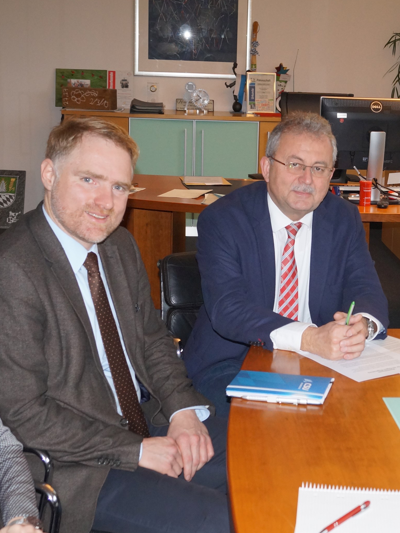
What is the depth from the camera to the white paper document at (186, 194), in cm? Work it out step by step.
Edges: (158, 196), (209, 191)
Physical span across the line of sight ≈ 27.7 cm
Span in pixels = √((209 − 158)² + (196 − 191)²) = 51 px
Focal length ≈ 810 px
Depth = focal length × physical span / span in pixels = 810 × 27.7 / 51 = 439.9 cm
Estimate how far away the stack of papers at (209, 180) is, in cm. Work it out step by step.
Edges: (181, 181), (229, 181)
Physical span across the line of sight ≈ 27.9 cm
Span in pixels = 229 − 181 = 48 px
Depth = focal length × physical span / span in pixels = 810 × 27.9 / 48 = 470.8 cm
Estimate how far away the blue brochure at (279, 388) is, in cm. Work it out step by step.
Edges: (229, 384), (328, 392)
Physical span across the line of sight ≈ 22.5 cm
Span in pixels = √((328 − 229)² + (392 − 384)²) = 99 px
Depth = focal length × physical span / span in pixels = 810 × 22.5 / 99 = 184.1 cm
